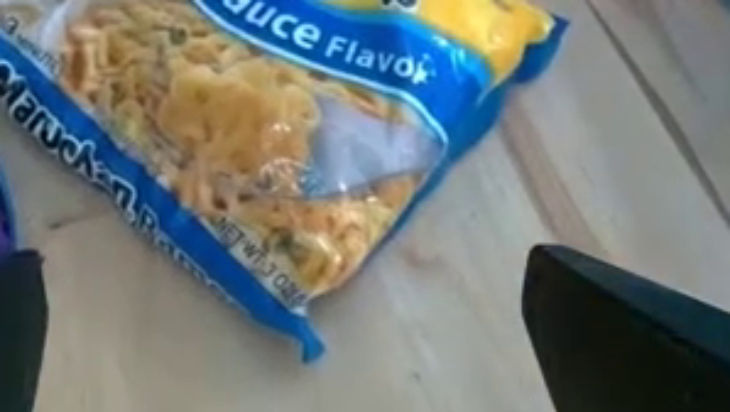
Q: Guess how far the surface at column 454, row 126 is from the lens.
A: about 19.2 cm
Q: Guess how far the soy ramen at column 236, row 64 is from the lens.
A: about 18.5 cm
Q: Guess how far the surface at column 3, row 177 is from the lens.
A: about 18.6 cm
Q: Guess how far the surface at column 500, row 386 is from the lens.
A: about 19.4 cm
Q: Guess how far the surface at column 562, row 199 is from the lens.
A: about 21.6 cm
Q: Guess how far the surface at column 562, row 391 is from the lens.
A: about 10.5 cm
